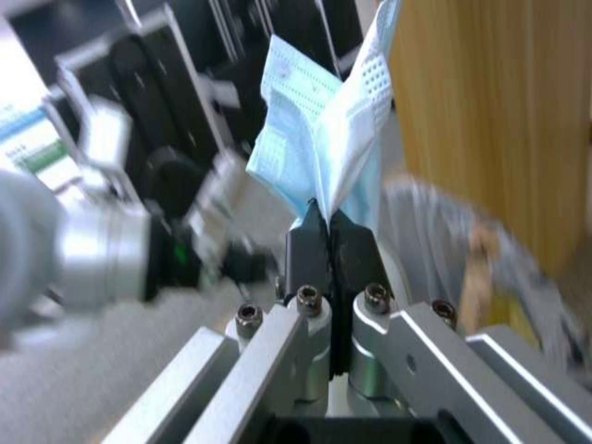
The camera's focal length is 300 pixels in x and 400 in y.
From this vantage point, how far off is the point at (448, 150), in inches? 13 in.
I need to know which is nearer the camera, the point at (325, 178) or the point at (501, 143). The point at (325, 178).
In the actual world, the point at (448, 150) is how far from the point at (501, 143), in inches? 4 in.
What's the distance to the point at (112, 345) from the camera position, in inches? 45 in.
I want the depth gap: how far behind the point at (221, 303) is the point at (196, 139), in inches? 21 in.
Tell me if the point at (107, 370) is nearer to the camera than 20 in. No.
